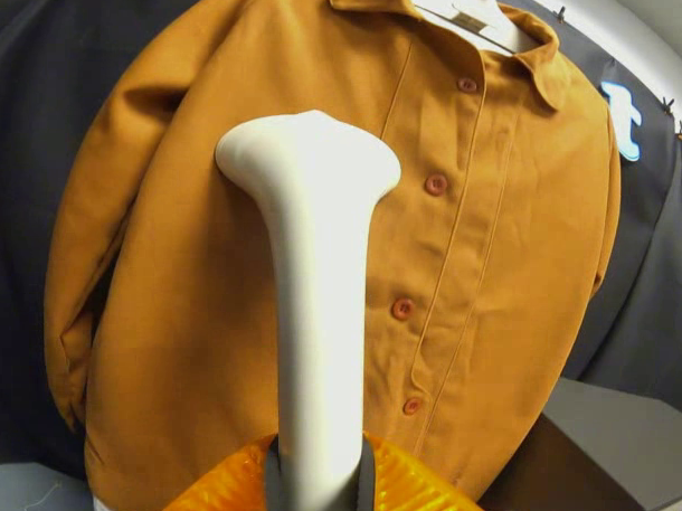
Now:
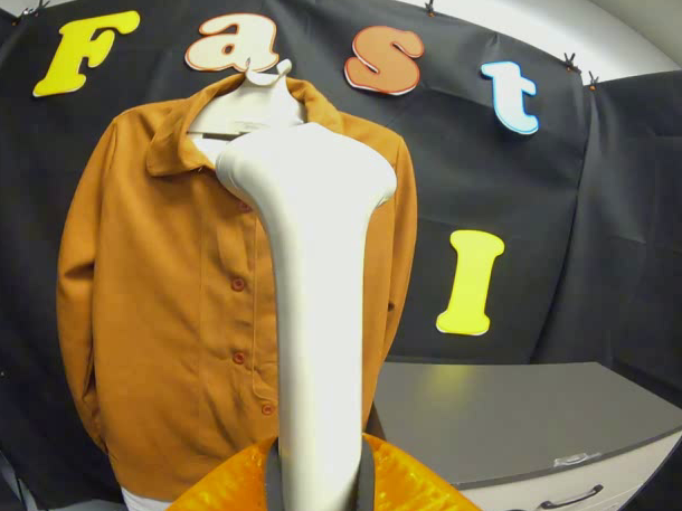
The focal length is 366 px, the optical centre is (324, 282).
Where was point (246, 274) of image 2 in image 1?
[454, 173]
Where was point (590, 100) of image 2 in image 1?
[677, 148]
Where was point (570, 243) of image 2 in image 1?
[637, 280]
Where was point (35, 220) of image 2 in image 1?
[69, 104]
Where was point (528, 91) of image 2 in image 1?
[635, 120]
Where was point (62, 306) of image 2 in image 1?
[87, 156]
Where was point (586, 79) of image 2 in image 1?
[677, 127]
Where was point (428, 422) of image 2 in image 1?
[599, 442]
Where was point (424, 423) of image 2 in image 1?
[598, 443]
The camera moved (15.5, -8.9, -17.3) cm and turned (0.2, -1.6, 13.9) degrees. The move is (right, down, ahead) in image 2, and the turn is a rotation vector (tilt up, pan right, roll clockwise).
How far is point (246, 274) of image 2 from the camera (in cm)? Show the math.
Same point in image 1: (454, 173)
Lens distortion: too large to triangulate
Estimated depth ≈ 39.8 cm
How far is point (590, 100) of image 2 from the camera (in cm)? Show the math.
Same point in image 1: (677, 148)
Lens distortion: too large to triangulate
Estimated depth ≈ 85.1 cm
